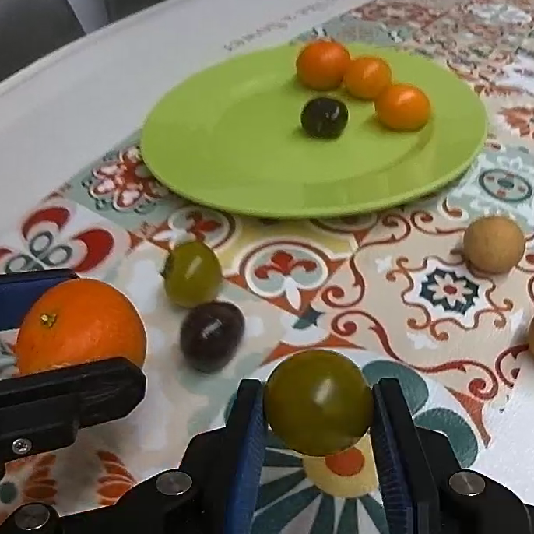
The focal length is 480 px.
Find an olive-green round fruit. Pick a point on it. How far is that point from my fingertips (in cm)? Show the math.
Where the fingertips would meet: at (322, 395), depth ≈ 12.9 cm
Olive-green round fruit: at (317, 399), depth ≈ 10.7 cm
Ahead = object depth - fingertip depth = 10.7 - 12.9 = -2.2 cm
Right of the fingertips ≈ -0.1 cm
Down from the fingertips ≈ -0.5 cm
Distance = √(ahead² + right² + down²) = √((-2.2)² + (-0.1)² + (-0.5)²) = 2.3 cm
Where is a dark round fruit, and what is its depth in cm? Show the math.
Position in the image: (214, 329)
Opposite edges: (193, 367), (226, 302)
Span in the image = √((226 - 193)² + (367 - 302)²) = 73 px
True span ≈ 2.9 cm
Depth = focal length × true span / span in the image = 480 × 2.9 / 73 = 19.1 cm
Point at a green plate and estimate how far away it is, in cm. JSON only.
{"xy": [226, 139], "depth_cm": 29.8}
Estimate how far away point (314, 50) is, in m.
0.32
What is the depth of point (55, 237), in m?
0.25
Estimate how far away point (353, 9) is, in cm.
50.9
